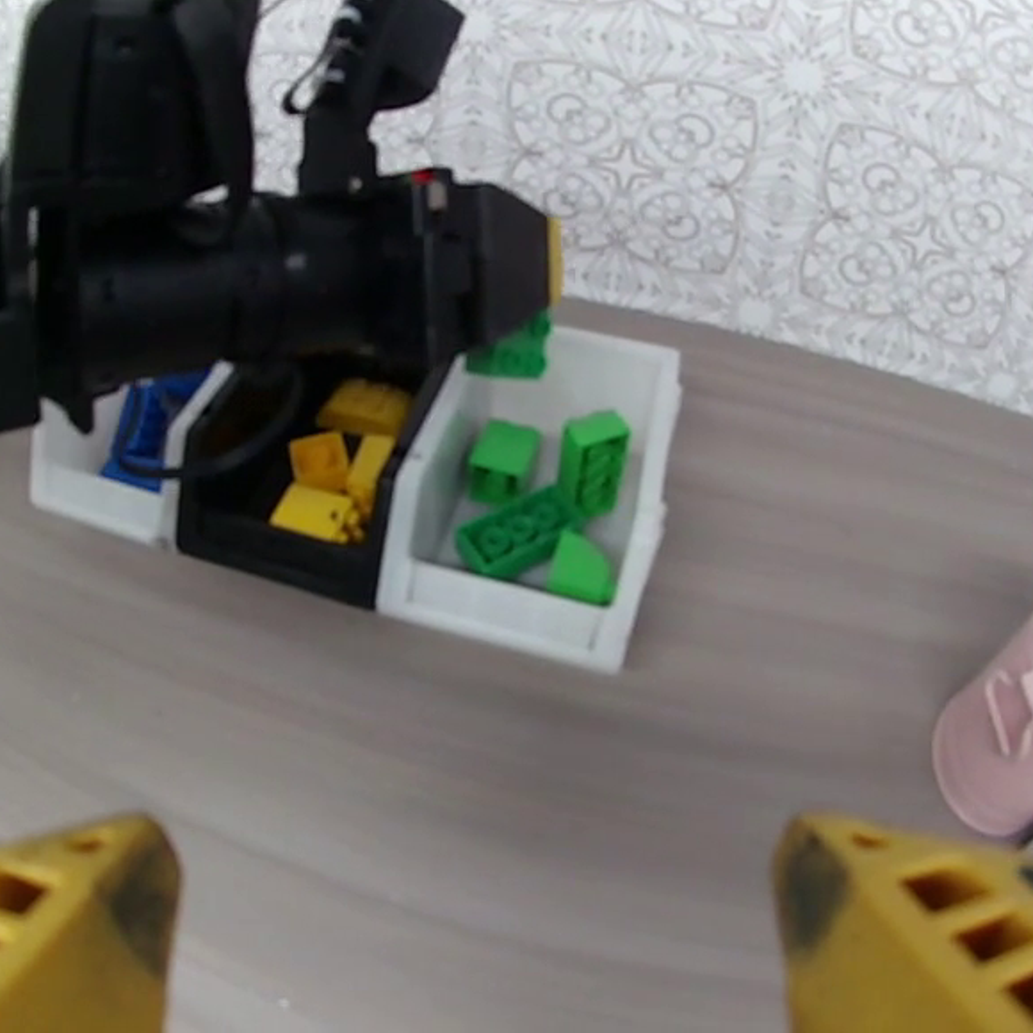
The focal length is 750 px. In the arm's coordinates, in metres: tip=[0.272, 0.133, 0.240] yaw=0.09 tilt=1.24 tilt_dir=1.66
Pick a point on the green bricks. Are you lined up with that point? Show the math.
Green bricks: pixel (569, 483)
Where the gripper would land if lowered vertically: (503, 996)
Error right in the image ~ 0.040 m
Error up in the image ~ 0.253 m
Image right, in the arm's axes = (cos(yaw), sin(yaw)) = (cos(0.09), sin(0.09)) = (0.996, 0.090)
Image up, in the arm's axes = (-sin(yaw), cos(yaw)) = (-0.090, 0.996)
Move = error right * image right + error up * image up = 0.040 * (0.996, 0.090) + 0.253 * (-0.090, 0.996) = (0.017, 0.256) m
Target = tip + move = (0.272, 0.133) + (0.017, 0.256) = (0.289, 0.389) m
Distance to move = sqrt(0.017**2 + 0.256**2) = 0.257 m
Lined up (within 0.02 m)? 0.257 >= 0.02, so no
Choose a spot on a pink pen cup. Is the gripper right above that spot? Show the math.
Pink pen cup: pixel (1024, 732)
Where the gripper would land if lowered vertically: (503, 996)
Error right in the image ~ 0.234 m
Error up in the image ~ 0.065 m
Image right, in the arm's axes = (cos(yaw), sin(yaw)) = (cos(0.09), sin(0.09)) = (0.996, 0.090)
Image up, in the arm's axes = (-sin(yaw), cos(yaw)) = (-0.090, 0.996)
Move = error right * image right + error up * image up = 0.234 * (0.996, 0.090) + 0.065 * (-0.090, 0.996) = (0.227, 0.086) m
Target = tip + move = (0.272, 0.133) + (0.227, 0.086) = (0.499, 0.219) m
Distance to move = sqrt(0.227**2 + 0.086**2) = 0.243 m
Lined up (within 0.02 m)? 0.243 >= 0.02, so no
